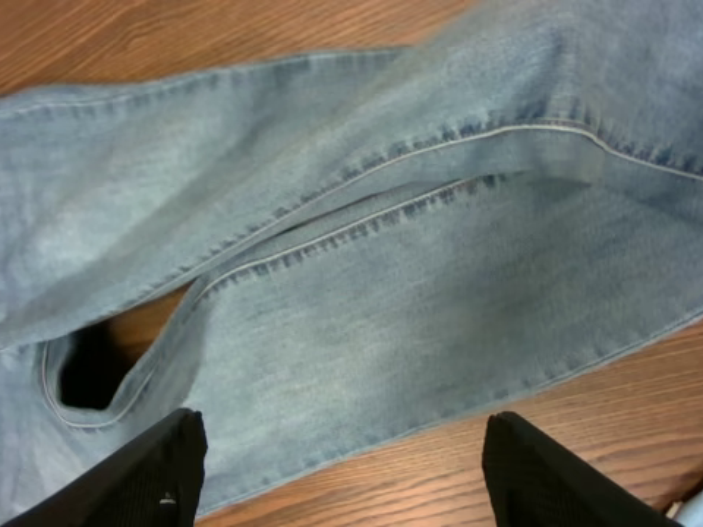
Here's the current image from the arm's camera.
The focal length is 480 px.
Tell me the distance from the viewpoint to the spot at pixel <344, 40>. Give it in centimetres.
About 30.6 centimetres
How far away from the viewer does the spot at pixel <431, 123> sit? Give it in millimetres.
About 302 millimetres
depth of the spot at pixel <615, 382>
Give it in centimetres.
About 30.2 centimetres
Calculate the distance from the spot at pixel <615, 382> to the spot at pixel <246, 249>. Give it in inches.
About 10.3 inches
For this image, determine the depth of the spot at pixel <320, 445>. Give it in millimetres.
About 358 millimetres
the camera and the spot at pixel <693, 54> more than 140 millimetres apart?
Yes
